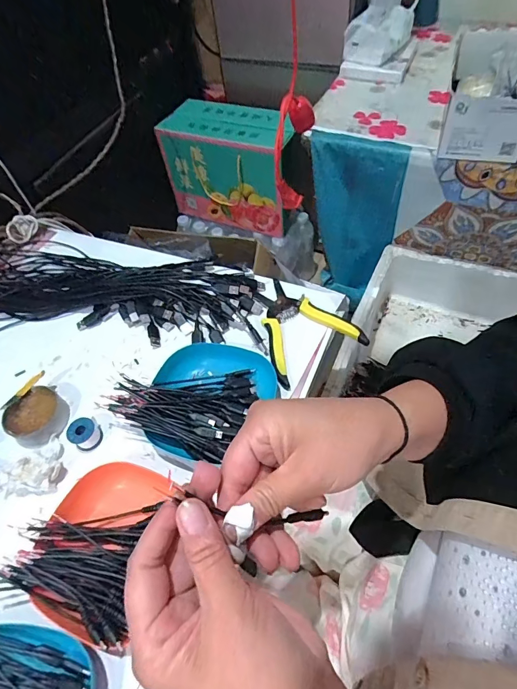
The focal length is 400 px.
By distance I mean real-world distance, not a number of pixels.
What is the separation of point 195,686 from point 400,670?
0.143m

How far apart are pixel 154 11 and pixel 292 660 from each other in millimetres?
1125

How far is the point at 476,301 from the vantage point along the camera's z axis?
857mm

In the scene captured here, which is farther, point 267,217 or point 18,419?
point 267,217

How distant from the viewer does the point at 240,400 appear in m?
0.442

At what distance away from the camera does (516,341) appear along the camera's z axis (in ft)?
1.105

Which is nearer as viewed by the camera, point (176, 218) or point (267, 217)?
point (267, 217)

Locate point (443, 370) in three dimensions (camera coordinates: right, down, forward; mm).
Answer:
(169, 24, 360)

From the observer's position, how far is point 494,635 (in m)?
0.201

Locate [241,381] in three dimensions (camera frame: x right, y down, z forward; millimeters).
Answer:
(-19, 43, 458)

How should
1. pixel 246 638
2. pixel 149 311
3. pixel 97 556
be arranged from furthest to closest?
1. pixel 149 311
2. pixel 97 556
3. pixel 246 638

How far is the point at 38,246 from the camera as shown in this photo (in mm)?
646

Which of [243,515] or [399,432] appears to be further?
[399,432]

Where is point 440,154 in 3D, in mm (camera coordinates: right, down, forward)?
(301, -314, 657)

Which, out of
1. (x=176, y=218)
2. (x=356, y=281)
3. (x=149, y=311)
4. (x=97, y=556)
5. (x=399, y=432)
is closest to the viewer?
(x=399, y=432)

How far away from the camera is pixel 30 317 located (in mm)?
571

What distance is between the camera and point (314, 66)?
862 mm

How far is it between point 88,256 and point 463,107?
61.1 cm

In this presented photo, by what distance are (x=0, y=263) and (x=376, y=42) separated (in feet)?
2.647

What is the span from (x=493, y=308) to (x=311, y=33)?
2.199 feet

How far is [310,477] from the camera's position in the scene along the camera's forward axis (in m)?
0.227

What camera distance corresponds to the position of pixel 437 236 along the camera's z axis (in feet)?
2.630

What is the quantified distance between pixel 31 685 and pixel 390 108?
961 millimetres
